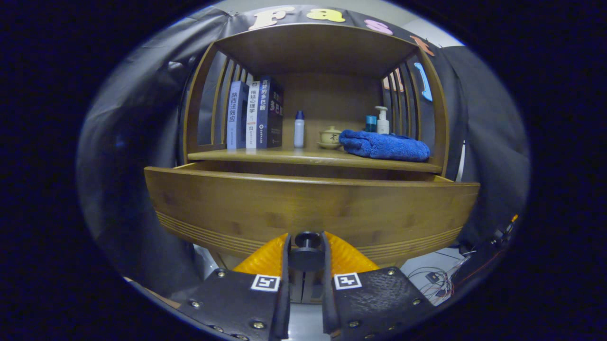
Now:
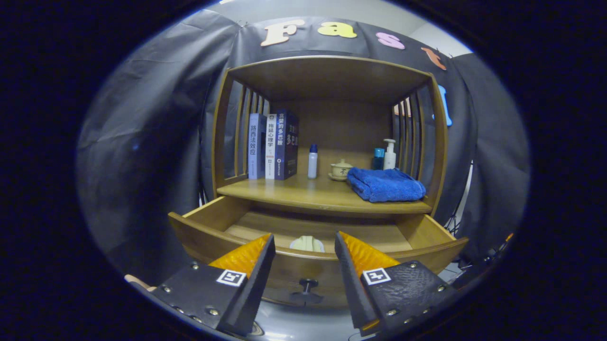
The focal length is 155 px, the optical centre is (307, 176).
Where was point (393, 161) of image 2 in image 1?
[387, 128]
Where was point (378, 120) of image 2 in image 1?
[367, 91]
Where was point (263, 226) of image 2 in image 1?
hidden
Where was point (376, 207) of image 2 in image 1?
[378, 161]
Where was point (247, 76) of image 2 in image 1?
[232, 45]
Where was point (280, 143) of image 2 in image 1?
[262, 108]
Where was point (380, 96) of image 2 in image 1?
[368, 68]
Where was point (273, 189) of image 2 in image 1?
[255, 152]
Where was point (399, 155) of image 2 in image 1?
[392, 122]
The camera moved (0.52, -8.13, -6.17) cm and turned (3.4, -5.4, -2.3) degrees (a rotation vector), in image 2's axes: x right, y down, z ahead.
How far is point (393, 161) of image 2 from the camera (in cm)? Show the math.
In image 1: (387, 128)
Lens distortion: too large to triangulate
Depth by eye: about 48.5 cm
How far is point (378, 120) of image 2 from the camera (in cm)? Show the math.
In image 1: (367, 91)
Lens distortion: too large to triangulate
Depth by eye: about 55.2 cm
